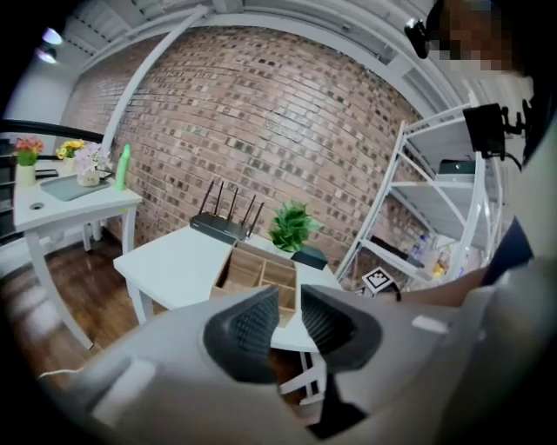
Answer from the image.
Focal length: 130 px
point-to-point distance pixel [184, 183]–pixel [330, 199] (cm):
91.5
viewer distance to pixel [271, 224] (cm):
78.2
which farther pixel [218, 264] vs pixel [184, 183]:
pixel [184, 183]
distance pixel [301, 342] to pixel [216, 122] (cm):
106.4
